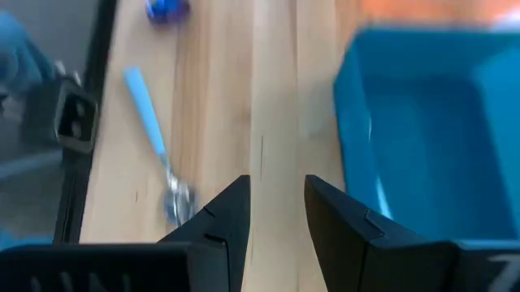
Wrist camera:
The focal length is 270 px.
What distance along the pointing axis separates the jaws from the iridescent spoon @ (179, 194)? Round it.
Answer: About 10 cm.
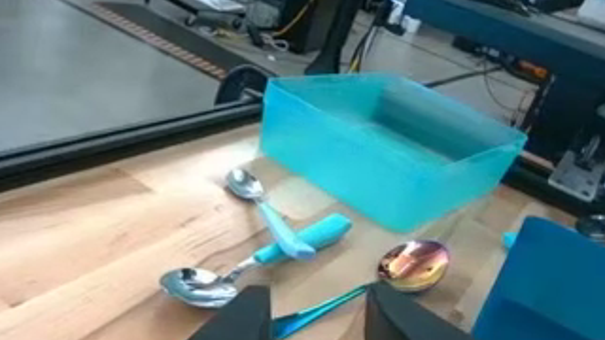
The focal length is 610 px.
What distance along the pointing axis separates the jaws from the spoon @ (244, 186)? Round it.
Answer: About 38 cm.
